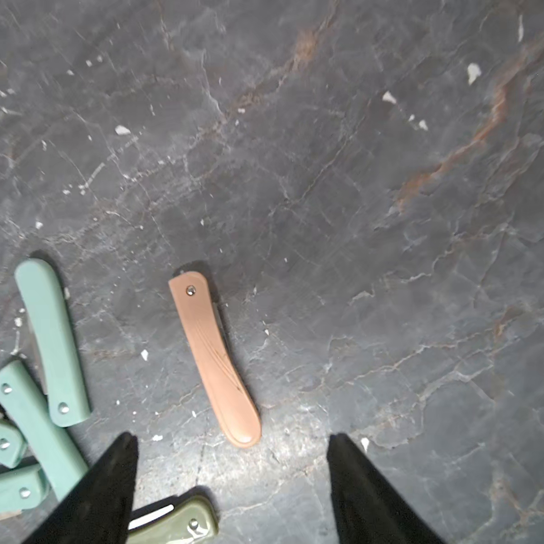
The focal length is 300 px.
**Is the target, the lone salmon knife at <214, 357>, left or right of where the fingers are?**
Left

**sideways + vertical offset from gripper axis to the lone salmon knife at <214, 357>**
0.6 in to the left, 1.2 in down

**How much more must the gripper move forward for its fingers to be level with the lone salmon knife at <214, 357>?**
2.9 in

